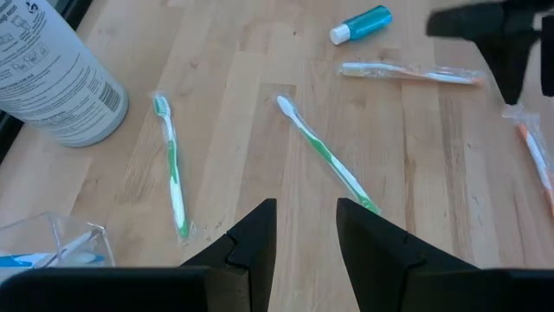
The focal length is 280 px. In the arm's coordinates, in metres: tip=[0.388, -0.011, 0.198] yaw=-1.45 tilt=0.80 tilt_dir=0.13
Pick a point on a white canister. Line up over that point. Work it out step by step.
White canister: at (62, 94)
Spot straight below the gripper: (290, 261)
Error right in the picture ≈ -0.226 m
Error up in the picture ≈ 0.146 m
Picture right, in the arm's axes = (cos(yaw), sin(yaw)) = (cos(-1.45), sin(-1.45)) = (0.121, -0.993)
Picture up, in the arm's axes = (-sin(yaw), cos(yaw)) = (0.993, 0.121)
Move = error right × picture right + error up × picture up = -0.226 × (0.121, -0.993) + 0.146 × (0.993, 0.121) = (0.118, 0.242) m
Target = tip + move = (0.388, -0.011) + (0.118, 0.242) = (0.506, 0.231) m
Length of the move = √(0.118² + 0.242²) = 0.269 m
Lined up before moving (within 0.02 m)? 0.269 ≥ 0.02, so no
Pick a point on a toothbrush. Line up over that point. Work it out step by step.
Toothbrush: at (162, 108)
Spot straight below the gripper: (290, 261)
Error right in the picture ≈ -0.160 m
Error up in the picture ≈ 0.180 m
Picture right, in the arm's axes = (cos(yaw), sin(yaw)) = (cos(-1.45), sin(-1.45)) = (0.121, -0.993)
Picture up, in the arm's axes = (-sin(yaw), cos(yaw)) = (0.993, 0.121)
Move = error right × picture right + error up × picture up = -0.160 × (0.121, -0.993) + 0.180 × (0.993, 0.121) = (0.159, 0.181) m
Target = tip + move = (0.388, -0.011) + (0.159, 0.181) = (0.547, 0.170) m
Length of the move = √(0.159² + 0.181²) = 0.241 m
Lined up before moving (within 0.02 m)? 0.241 ≥ 0.02, so no
